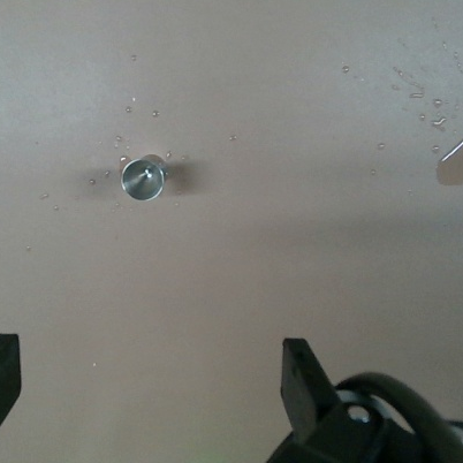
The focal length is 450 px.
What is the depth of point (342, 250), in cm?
63.6
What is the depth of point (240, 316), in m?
0.65
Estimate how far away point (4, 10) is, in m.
0.59
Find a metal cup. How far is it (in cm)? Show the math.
Position in the image: (144, 175)
Edge pixels: (122, 186), (166, 171)
Size in the image = sqrt((166 - 122)^2 + (186 - 171)^2) = 46 px
Real size: about 5.3 cm
Depth = focal length * real size / size in the image = 450 * 5.3 / 46 = 51.8 cm
